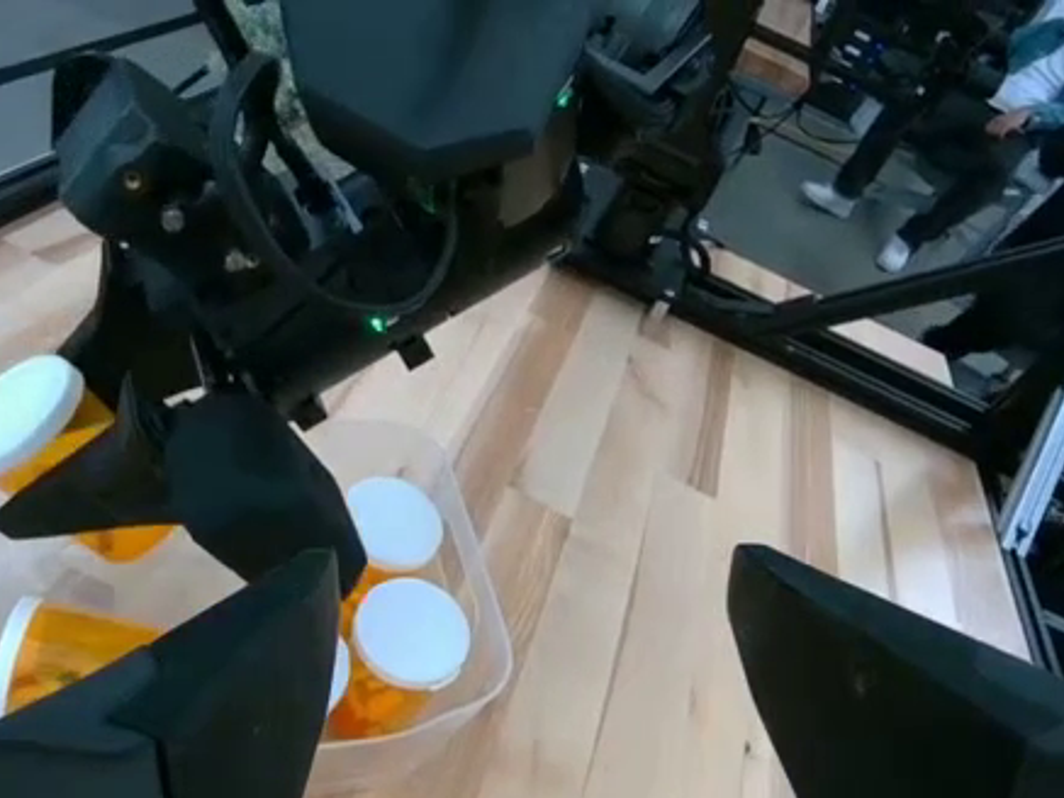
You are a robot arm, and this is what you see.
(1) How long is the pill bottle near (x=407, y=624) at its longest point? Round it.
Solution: Probably 2 inches.
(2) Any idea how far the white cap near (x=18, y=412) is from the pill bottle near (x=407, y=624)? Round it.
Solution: The distance is about 6 inches.
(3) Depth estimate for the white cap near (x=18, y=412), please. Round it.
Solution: I'd estimate 10 inches.
